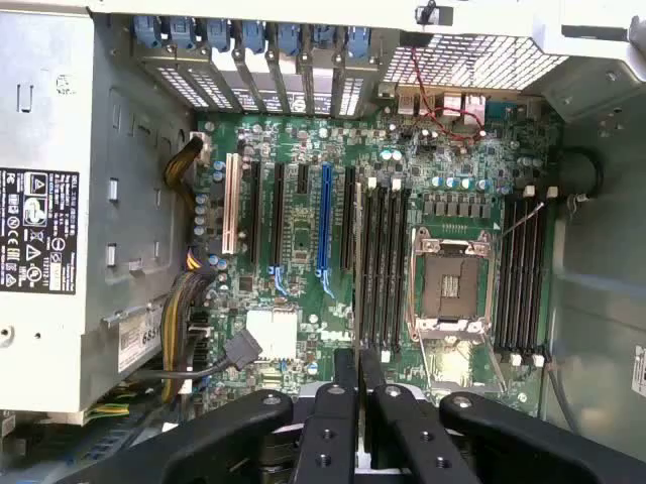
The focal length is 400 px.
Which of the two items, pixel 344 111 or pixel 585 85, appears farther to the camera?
pixel 344 111

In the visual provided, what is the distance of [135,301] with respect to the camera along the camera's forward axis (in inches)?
10.39

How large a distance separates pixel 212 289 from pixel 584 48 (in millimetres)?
313

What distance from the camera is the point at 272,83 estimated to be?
27.2 centimetres

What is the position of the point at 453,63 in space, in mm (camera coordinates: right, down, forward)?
(89, -124, 267)

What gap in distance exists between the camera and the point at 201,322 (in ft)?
1.13

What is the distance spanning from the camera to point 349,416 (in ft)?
0.31

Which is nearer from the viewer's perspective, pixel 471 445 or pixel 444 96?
pixel 471 445

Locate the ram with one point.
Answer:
[355, 262]

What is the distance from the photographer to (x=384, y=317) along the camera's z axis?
350 mm

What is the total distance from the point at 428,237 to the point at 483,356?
0.388 feet

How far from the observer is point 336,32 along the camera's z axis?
232mm

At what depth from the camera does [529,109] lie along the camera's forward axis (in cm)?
32.6

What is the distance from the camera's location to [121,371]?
9.94 inches

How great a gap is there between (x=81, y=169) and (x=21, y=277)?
0.207 ft

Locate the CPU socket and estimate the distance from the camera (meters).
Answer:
(448,276), 0.353 meters

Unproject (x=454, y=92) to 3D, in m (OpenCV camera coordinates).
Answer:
(0.106, -0.124, 0.316)

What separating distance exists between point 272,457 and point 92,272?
0.16 metres

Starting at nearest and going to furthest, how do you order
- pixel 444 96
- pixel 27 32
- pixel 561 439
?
1. pixel 561 439
2. pixel 27 32
3. pixel 444 96
